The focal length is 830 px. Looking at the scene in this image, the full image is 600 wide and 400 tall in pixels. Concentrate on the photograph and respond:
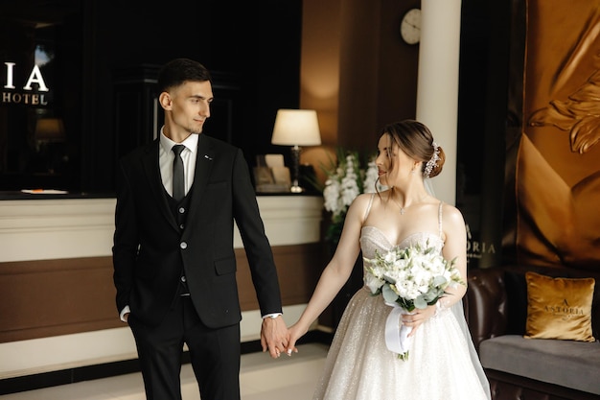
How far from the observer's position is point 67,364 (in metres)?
5.71

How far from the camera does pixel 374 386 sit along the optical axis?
320cm

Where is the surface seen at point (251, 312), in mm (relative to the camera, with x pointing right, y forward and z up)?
(-395, 6750, -914)

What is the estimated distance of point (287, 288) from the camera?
7059 mm

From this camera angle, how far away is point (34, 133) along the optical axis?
30.0 feet

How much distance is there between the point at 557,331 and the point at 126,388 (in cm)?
288

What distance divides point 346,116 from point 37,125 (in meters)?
3.65

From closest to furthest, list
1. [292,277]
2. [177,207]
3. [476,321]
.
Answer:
[177,207]
[476,321]
[292,277]

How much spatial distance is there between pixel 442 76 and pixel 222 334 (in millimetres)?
3570

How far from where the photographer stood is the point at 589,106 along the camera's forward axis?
5.90 metres

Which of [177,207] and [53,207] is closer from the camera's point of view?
[177,207]

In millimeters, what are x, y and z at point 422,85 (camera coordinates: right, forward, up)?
(927, 6281, 865)

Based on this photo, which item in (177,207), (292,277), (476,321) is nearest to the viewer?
(177,207)

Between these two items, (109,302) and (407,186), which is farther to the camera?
(109,302)

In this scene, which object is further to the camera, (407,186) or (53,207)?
(53,207)

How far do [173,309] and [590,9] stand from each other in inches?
165

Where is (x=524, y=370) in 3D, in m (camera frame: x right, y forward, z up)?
(1.38, 5.09, -1.05)

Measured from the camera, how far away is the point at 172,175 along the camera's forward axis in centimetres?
326

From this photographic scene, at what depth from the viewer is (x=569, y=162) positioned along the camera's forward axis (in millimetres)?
6035

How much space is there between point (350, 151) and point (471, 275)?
90.5 inches

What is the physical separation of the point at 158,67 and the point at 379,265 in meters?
6.14

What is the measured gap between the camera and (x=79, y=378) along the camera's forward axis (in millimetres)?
5773

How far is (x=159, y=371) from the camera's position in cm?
318
